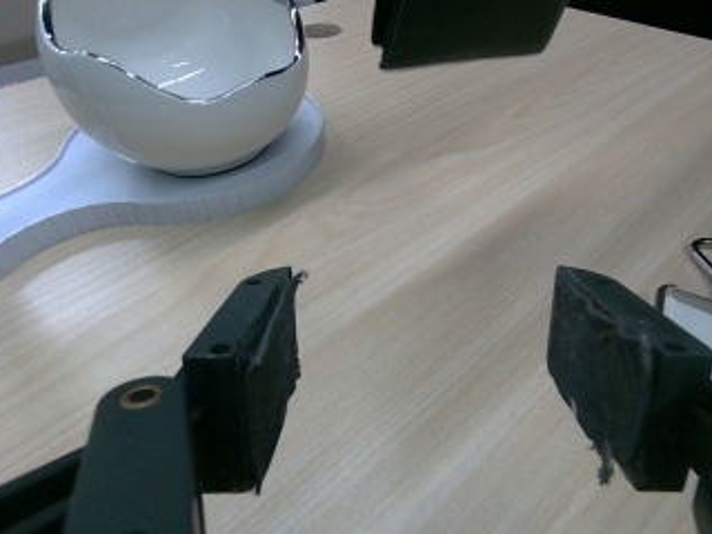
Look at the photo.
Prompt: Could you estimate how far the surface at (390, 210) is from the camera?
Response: About 27.5 centimetres

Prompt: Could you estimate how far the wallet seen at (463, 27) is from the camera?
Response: About 18.0 centimetres

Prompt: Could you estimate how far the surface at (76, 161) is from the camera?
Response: About 30.7 centimetres

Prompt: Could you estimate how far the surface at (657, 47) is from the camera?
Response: About 43.5 centimetres

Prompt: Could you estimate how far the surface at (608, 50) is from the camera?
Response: About 43.8 centimetres

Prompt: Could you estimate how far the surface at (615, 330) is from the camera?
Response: About 7.5 centimetres

